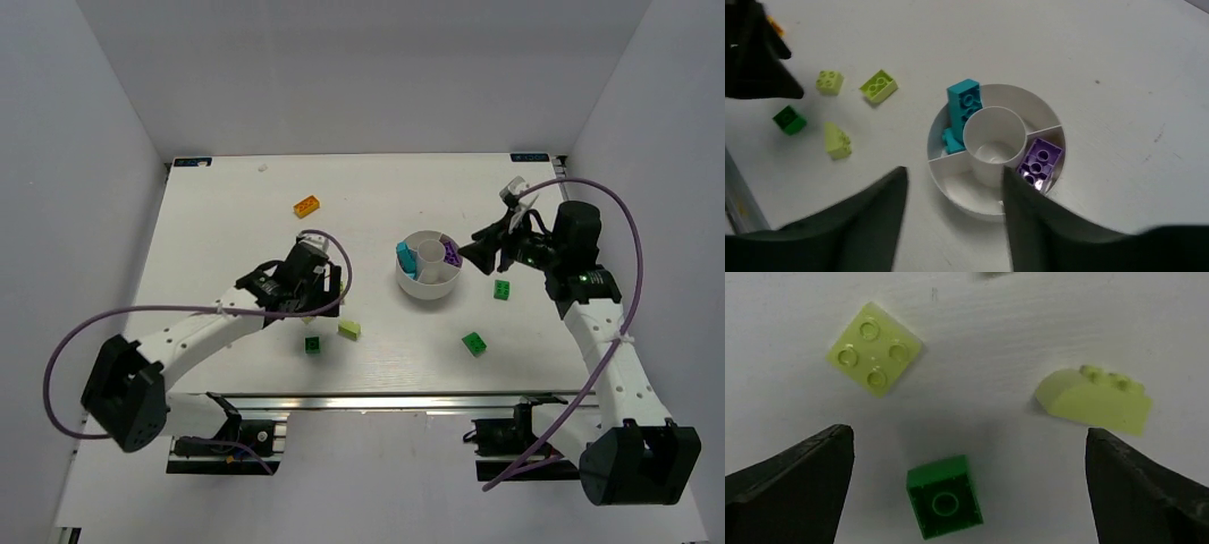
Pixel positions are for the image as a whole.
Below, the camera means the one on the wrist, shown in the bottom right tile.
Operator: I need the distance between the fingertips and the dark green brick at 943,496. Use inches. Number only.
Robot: 3.7
